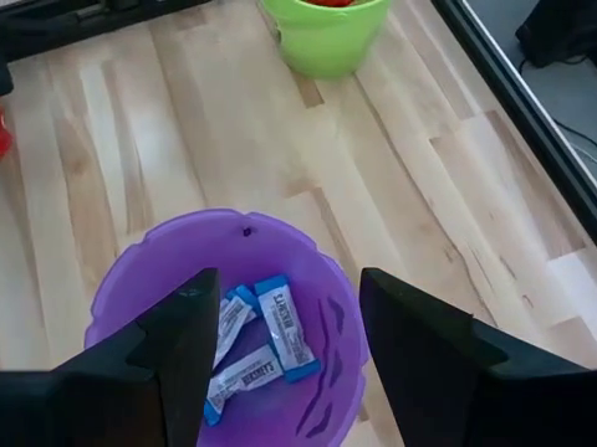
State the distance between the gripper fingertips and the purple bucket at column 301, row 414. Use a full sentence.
Measured at the fingertips, my distance to the purple bucket is 9.8 in.
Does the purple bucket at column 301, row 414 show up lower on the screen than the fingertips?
Yes.
